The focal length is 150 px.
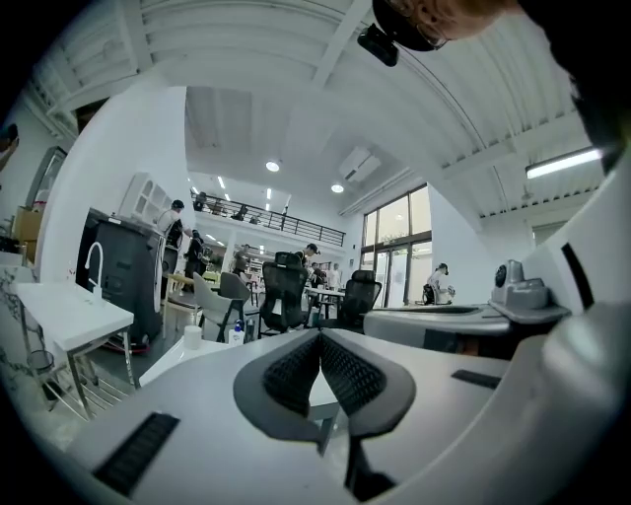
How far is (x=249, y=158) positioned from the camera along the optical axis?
219.00 inches

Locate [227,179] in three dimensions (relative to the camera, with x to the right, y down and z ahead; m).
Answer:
(-4.304, -3.589, 6.052)

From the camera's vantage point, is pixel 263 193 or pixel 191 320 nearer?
pixel 191 320

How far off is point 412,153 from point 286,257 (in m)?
1.81

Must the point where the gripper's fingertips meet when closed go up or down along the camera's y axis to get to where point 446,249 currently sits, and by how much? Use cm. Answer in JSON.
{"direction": "up", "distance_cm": 17.1}

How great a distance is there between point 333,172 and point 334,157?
2.359 ft

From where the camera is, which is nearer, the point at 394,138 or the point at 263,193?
the point at 394,138

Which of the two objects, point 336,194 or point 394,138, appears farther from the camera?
point 336,194

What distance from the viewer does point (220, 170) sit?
5.64 meters

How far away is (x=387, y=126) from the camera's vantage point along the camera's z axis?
110.4cm

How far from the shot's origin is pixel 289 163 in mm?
5675

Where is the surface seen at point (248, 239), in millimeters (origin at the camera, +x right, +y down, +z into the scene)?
(-2982, -649, 6139)

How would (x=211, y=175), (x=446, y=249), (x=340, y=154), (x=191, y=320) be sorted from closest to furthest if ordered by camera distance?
(x=191, y=320) → (x=446, y=249) → (x=340, y=154) → (x=211, y=175)

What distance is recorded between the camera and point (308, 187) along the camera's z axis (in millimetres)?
6730

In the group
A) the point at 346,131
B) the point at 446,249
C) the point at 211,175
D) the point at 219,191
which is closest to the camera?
the point at 446,249

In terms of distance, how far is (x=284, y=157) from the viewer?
5.41 m

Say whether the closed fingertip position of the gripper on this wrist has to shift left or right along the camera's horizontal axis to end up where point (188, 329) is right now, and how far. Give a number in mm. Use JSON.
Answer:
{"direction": "left", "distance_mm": 604}

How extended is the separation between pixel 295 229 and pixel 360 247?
2977 mm

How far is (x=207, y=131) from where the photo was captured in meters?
4.14

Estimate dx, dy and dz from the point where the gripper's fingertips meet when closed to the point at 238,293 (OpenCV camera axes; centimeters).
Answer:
(-81.8, 34.9, 128.4)

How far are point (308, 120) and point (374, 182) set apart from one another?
335.0 centimetres

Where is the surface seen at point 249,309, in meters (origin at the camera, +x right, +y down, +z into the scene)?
(-0.829, 0.678, 1.681)

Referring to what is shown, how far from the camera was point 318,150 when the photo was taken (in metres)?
4.90

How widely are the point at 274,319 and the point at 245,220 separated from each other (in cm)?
588.4

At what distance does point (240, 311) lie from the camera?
1.16m

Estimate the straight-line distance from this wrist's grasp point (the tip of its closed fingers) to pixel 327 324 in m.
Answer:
1.60

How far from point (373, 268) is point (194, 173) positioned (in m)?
9.35
